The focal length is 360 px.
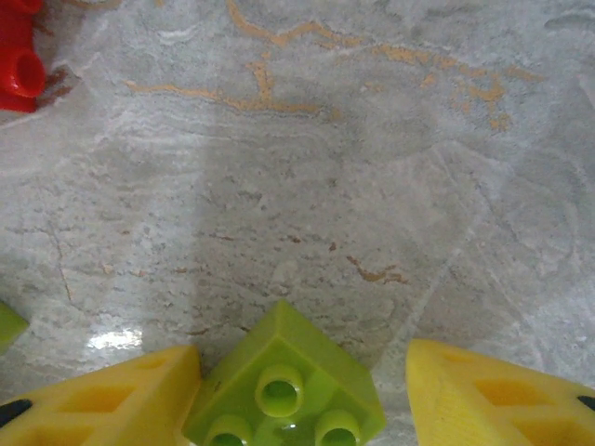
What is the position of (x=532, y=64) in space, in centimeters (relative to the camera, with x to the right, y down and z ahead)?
(5.2, -3.5, 8.0)

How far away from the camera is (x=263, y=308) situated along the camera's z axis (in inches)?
3.59

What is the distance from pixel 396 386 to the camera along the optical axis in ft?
0.313

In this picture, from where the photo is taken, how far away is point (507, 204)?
0.086 meters

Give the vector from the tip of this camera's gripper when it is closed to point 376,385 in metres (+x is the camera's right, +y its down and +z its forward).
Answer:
(0.019, 0.007, 0.002)

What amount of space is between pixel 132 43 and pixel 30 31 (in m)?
0.021

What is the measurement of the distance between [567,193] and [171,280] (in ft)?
0.321

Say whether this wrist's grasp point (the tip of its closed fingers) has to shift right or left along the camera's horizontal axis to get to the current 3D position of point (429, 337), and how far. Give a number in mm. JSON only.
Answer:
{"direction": "right", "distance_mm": 32}

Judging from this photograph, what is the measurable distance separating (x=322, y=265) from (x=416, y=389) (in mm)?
38

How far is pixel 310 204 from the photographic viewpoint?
0.086 m

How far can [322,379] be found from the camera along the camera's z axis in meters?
0.076

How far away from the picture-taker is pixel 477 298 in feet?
0.298

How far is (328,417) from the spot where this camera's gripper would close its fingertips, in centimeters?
1.9

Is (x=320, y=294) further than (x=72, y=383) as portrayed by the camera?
Yes

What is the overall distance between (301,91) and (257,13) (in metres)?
0.019

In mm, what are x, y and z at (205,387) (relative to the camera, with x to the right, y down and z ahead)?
(-22, 40, 87)

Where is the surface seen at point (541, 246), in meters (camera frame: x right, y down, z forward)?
(0.060, 0.006, 0.088)

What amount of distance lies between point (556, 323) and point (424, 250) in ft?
0.133

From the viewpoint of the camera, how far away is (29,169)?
0.084m

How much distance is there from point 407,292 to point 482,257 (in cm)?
2.0

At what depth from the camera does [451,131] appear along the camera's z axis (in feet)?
0.272

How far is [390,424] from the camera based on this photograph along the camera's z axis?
98mm
